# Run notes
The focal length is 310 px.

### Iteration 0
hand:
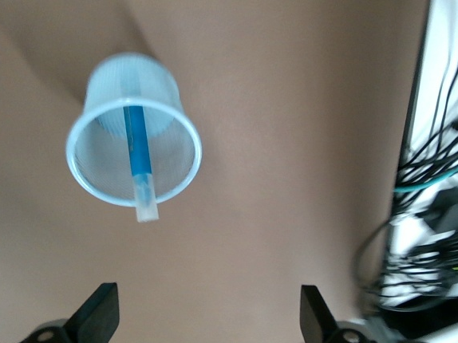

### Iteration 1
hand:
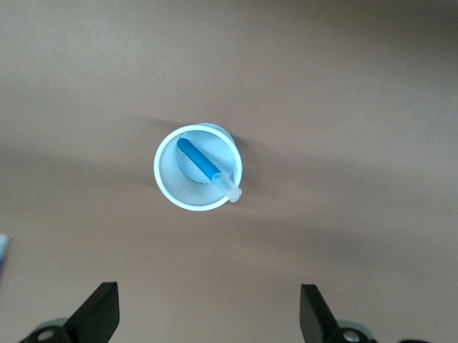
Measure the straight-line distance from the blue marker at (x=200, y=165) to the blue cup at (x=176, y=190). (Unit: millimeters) around 55 mm
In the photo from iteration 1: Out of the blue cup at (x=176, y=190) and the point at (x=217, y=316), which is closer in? the blue cup at (x=176, y=190)
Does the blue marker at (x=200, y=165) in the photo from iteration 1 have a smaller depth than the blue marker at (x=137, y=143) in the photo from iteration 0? no
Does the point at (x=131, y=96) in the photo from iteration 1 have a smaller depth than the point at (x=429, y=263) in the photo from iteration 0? yes
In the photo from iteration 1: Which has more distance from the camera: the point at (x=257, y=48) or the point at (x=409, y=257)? the point at (x=409, y=257)
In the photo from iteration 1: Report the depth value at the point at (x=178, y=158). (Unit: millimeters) around 395 mm
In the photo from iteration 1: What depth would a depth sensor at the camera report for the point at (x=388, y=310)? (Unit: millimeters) around 459 mm
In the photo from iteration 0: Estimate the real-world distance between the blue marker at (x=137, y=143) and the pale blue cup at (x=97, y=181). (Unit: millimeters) around 43 mm
